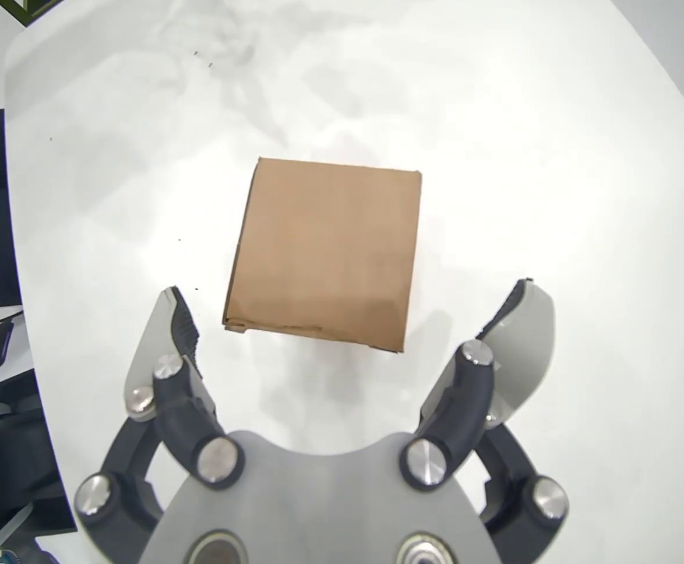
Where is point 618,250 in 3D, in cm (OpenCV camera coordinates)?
(19.5, -2.2, 18.5)

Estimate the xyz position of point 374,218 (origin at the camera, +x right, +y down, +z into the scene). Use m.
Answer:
(0.013, -0.028, 0.118)

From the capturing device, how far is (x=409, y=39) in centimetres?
20.7

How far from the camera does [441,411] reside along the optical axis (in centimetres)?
6.9

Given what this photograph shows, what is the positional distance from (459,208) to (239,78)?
213 mm

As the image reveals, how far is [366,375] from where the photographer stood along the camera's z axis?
196 millimetres

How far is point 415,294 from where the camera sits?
0.645 feet

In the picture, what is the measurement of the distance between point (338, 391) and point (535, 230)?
180 mm

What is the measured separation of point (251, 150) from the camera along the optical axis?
214 mm

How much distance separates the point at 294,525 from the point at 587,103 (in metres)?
0.305

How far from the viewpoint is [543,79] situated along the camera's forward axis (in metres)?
0.196

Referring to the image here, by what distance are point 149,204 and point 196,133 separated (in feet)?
0.237

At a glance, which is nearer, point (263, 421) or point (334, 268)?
point (334, 268)

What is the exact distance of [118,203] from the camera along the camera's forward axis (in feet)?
0.733

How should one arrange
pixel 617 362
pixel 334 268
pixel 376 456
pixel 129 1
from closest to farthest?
pixel 376 456 < pixel 334 268 < pixel 617 362 < pixel 129 1

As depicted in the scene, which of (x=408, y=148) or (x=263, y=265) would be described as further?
(x=408, y=148)

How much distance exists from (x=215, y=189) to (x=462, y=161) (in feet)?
0.633

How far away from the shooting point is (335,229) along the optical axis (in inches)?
4.73

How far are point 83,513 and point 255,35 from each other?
31.6 cm

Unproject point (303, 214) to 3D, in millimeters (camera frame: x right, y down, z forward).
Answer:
(-18, -31, 122)

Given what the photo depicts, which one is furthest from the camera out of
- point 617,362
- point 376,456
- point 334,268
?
point 617,362

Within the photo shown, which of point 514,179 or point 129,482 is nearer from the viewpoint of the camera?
point 129,482

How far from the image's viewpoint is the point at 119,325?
0.712 ft
